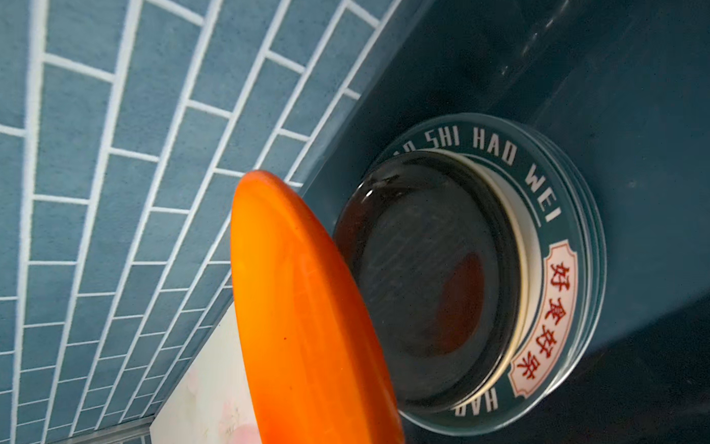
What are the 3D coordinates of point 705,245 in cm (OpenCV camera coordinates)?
(16.7, 1.0, 14.4)

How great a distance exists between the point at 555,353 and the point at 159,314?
55.1cm

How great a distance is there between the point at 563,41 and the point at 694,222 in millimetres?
120

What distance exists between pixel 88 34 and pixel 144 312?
37.4 cm

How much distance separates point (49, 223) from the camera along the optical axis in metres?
0.354

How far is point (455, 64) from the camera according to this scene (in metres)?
0.221

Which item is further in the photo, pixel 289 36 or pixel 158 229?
pixel 158 229

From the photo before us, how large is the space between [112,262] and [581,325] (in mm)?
465

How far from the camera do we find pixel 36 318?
1.462 feet

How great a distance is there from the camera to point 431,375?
0.190 m

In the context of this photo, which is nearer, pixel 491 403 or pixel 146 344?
pixel 491 403

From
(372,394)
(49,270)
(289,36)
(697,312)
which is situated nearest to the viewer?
(372,394)

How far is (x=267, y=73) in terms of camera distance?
321 millimetres

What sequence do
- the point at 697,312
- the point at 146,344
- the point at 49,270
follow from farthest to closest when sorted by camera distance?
the point at 146,344 → the point at 49,270 → the point at 697,312

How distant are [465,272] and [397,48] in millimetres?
129

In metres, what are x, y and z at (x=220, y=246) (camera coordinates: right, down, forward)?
(-0.171, 0.033, 0.470)

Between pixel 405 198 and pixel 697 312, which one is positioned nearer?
pixel 697 312

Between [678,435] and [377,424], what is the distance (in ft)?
0.569

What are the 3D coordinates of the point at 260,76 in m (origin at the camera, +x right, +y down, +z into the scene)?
(-0.078, -0.113, 0.321)

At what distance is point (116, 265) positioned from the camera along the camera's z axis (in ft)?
1.399

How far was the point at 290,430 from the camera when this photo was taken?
0.544 ft

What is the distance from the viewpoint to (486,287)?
174 mm

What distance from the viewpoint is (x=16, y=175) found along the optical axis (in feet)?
1.026
